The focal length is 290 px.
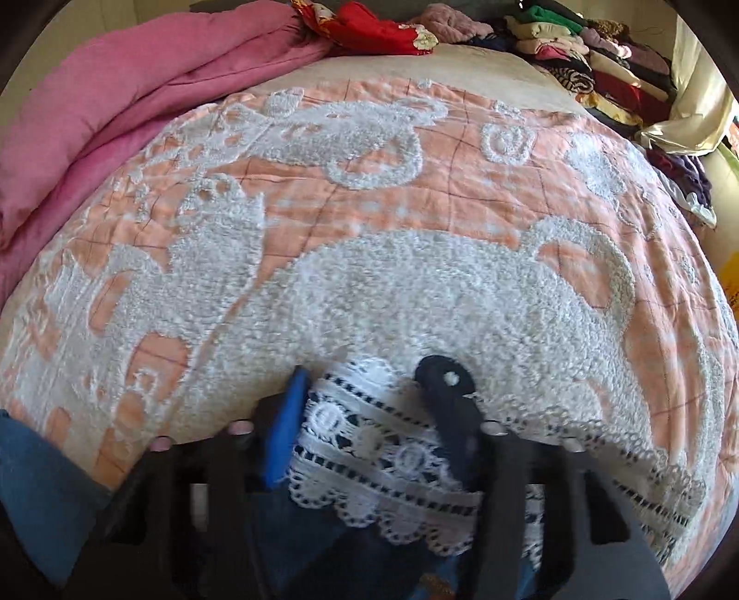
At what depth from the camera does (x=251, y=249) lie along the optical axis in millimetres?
161

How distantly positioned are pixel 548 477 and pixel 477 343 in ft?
0.25

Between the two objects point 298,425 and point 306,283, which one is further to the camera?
point 306,283

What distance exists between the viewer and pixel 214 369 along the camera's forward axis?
0.12m

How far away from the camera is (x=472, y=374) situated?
12.1 centimetres

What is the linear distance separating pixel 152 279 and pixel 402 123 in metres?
0.27

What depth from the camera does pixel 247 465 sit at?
64 mm

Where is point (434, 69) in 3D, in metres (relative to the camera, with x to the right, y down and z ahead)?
(0.149, -0.512, 0.451)

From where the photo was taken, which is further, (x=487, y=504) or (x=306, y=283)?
(x=306, y=283)

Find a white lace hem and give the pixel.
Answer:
(369, 443)

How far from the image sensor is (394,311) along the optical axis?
0.453 feet

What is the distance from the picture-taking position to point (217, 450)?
6.4cm

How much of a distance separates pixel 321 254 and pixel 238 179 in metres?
0.12

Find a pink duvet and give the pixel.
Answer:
(115, 93)

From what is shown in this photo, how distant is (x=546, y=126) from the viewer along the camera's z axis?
274mm

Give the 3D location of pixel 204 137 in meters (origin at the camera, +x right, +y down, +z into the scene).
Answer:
(-0.203, -0.208, 0.269)

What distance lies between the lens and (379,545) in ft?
0.25

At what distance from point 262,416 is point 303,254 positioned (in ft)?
0.32

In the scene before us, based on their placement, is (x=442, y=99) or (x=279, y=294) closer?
(x=279, y=294)
